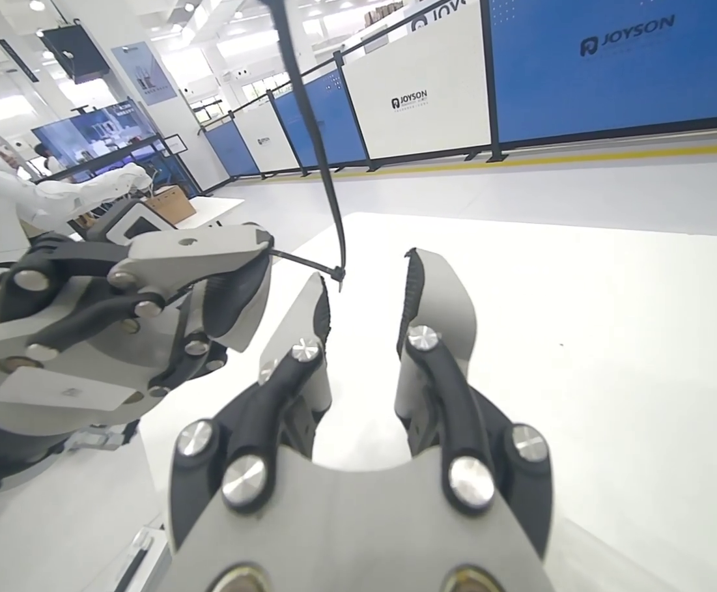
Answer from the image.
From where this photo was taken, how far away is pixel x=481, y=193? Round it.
184 cm
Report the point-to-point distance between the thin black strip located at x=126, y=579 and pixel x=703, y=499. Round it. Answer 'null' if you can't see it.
135 cm
